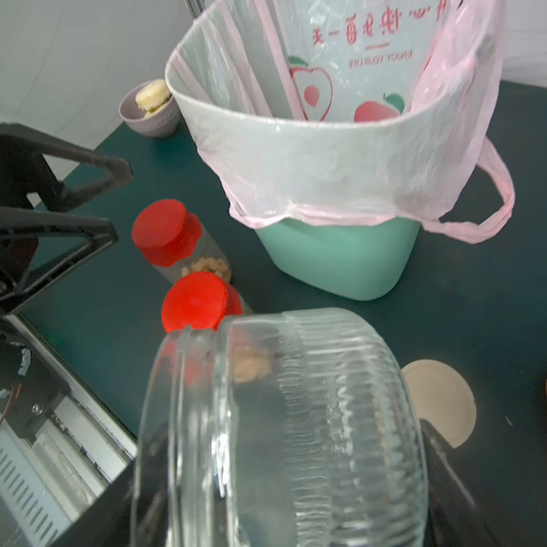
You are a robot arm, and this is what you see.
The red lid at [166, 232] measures 6.6cm across.
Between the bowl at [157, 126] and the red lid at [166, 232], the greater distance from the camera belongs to the bowl.
